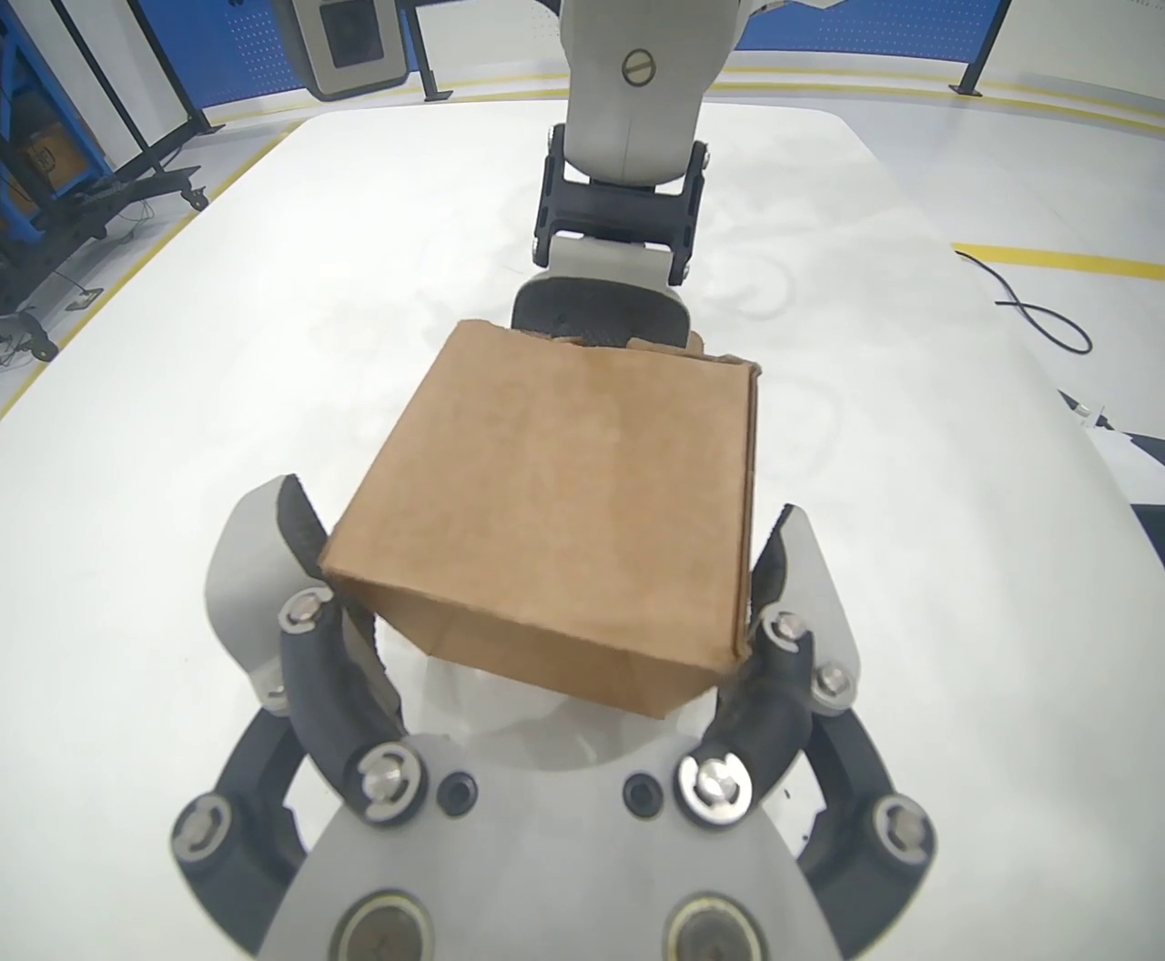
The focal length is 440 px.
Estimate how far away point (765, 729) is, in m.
0.067
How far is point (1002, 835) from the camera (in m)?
0.112
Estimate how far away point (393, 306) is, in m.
0.265
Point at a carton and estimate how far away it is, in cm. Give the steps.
Pixel: (555, 501)
Endpoints: (359, 486), (747, 547)
Apparent size = √((747 − 359)² + (547 − 486)²) = 393 px
Physical size ≈ 8.1 cm
Distance = focal length × physical size ÷ apparent size = 440 × 8.1 ÷ 393 = 9.1 cm
